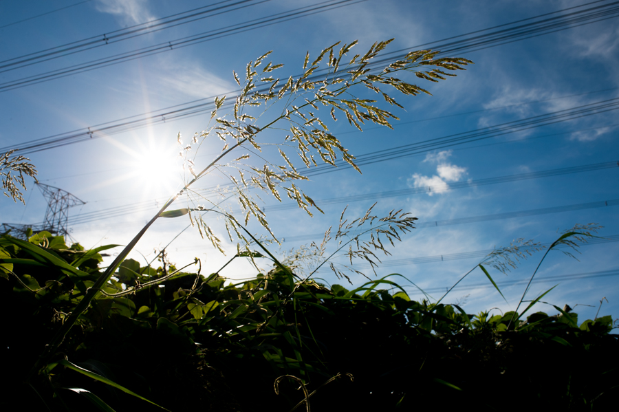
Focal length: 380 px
**How far is the grass blade located at (x=492, y=281) from where the picture was taken? Report lengths in cm.**
83.0 cm

**How far apart are the green leaf located at (x=91, y=254) and the surface at (x=18, y=335) in real space, point to point? Report lengths in cm.**
17.5 cm

**How much more depth does the surface at (x=542, y=345) have than the surface at (x=5, y=318)? Report lengths in cm.**
20.2 cm

**Which object, the surface at (x=18, y=335) or the green leaf located at (x=91, y=254), has more distance to the camera?**
The green leaf located at (x=91, y=254)

